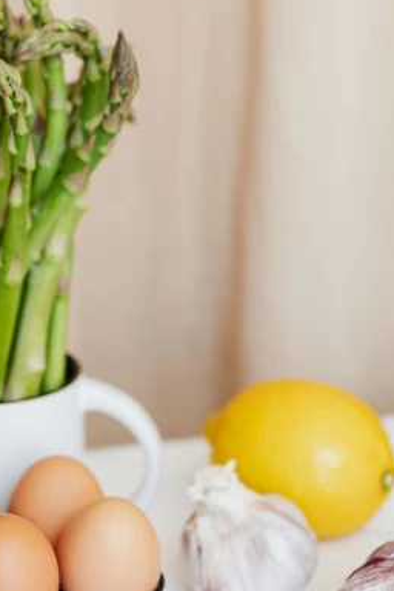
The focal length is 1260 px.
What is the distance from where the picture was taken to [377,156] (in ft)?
4.29

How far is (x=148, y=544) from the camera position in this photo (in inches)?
27.4

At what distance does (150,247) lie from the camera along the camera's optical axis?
1.32m

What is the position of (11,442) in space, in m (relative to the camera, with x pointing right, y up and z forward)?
(-0.12, -0.10, 0.82)

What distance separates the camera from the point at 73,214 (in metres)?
0.85

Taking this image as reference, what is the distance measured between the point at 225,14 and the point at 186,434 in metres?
0.45

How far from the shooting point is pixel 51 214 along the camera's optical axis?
84 centimetres

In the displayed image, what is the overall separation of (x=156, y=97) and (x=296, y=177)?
17cm

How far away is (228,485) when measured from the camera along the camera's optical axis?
79 cm

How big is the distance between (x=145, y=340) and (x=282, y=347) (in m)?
0.16

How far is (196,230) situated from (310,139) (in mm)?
165

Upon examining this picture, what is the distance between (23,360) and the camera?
837mm

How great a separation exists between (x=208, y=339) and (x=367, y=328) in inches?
6.6

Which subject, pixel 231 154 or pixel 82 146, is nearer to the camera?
pixel 82 146

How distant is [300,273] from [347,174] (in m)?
0.11

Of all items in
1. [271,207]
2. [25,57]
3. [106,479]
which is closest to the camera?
[25,57]

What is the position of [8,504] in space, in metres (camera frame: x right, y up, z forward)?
(-0.12, -0.13, 0.81)

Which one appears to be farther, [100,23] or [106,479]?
[100,23]

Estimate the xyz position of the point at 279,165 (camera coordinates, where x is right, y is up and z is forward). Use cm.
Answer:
(8, 13, 123)

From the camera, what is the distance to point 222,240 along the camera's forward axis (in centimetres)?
133

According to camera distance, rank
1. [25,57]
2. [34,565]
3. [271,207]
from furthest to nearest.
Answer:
[271,207] → [25,57] → [34,565]

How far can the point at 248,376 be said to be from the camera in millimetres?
1287

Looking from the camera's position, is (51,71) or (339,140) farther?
(339,140)
